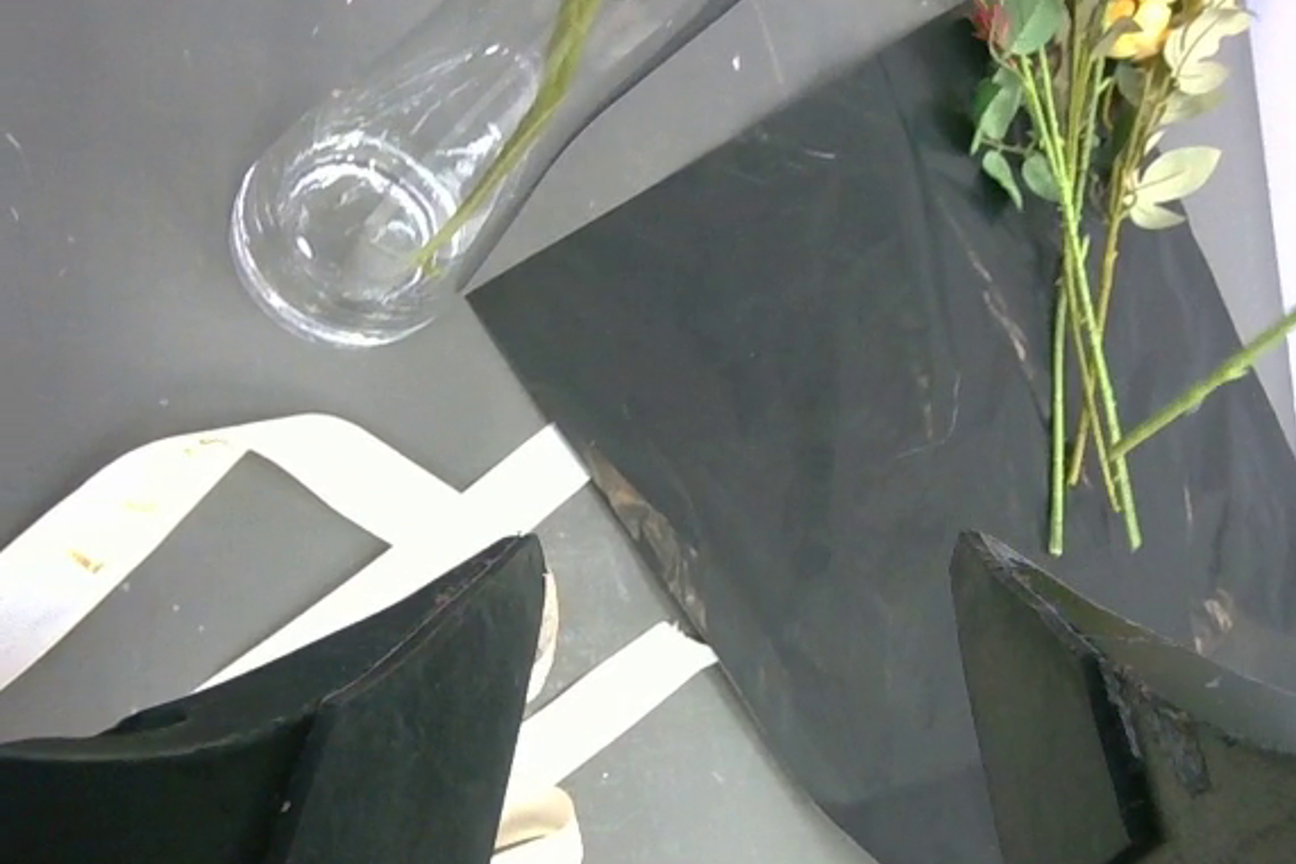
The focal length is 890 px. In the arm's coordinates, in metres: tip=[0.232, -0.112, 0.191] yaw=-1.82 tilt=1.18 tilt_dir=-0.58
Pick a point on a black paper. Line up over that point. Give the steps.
Black paper: pixel (788, 354)
Where the gripper would land: (413, 584)
Gap right in the picture: about 0.157 m
Gap up in the picture: about 0.106 m
Picture right, in the arm's axes = (cos(yaw), sin(yaw)) = (cos(-1.82), sin(-1.82)) = (-0.247, -0.969)
Picture up, in the arm's axes = (-sin(yaw), cos(yaw)) = (0.969, -0.247)
Move = gap right * picture right + gap up * picture up = 0.157 * (-0.247, -0.969) + 0.106 * (0.969, -0.247) = (0.064, -0.178) m
Target = tip + move = (0.232, -0.112) + (0.064, -0.178) = (0.296, -0.290) m
Distance to move = sqrt(0.064^2 + (-0.178)^2) = 0.189 m
Lined up before moving (within 0.02 m)? 0.189 >= 0.02, so no
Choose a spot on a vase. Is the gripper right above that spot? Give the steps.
Vase: pixel (341, 207)
Where the gripper would land: (413, 584)
Gap right in the picture: about -0.035 m
Gap up in the picture: about 0.118 m
Picture right, in the arm's axes = (cos(yaw), sin(yaw)) = (cos(-1.82), sin(-1.82)) = (-0.247, -0.969)
Picture up, in the arm's axes = (-sin(yaw), cos(yaw)) = (0.969, -0.247)
Move = gap right * picture right + gap up * picture up = -0.035 * (-0.247, -0.969) + 0.118 * (0.969, -0.247) = (0.123, 0.005) m
Target = tip + move = (0.232, -0.112) + (0.123, 0.005) = (0.355, -0.107) m
Distance to move = sqrt(0.123^2 + 0.005^2) = 0.123 m
Lined up (within 0.02 m)? 0.123 >= 0.02, so no
